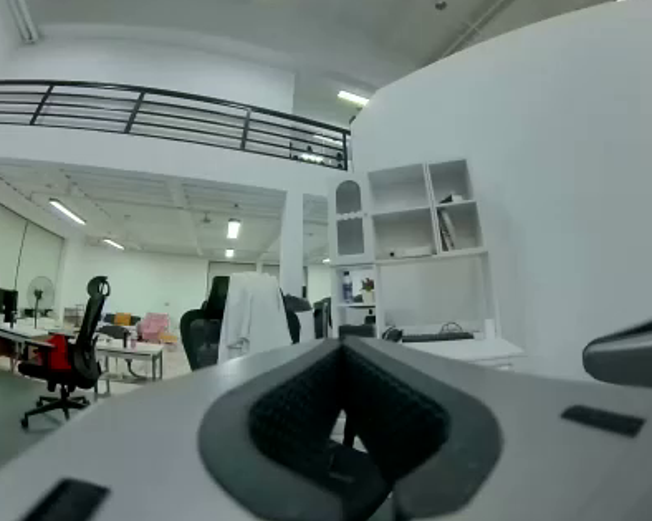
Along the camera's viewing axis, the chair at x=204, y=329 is 0.9 meters out.
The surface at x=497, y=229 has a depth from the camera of 1.5 meters.
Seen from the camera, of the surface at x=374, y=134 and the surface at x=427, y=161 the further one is the surface at x=374, y=134.
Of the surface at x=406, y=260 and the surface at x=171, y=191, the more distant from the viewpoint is the surface at x=171, y=191.
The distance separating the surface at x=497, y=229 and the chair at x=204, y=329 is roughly 1.8 meters.
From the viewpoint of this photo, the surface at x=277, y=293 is 1.1 meters away.
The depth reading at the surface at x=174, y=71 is 2.8 meters.
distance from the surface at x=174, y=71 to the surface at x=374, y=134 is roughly 3.1 meters
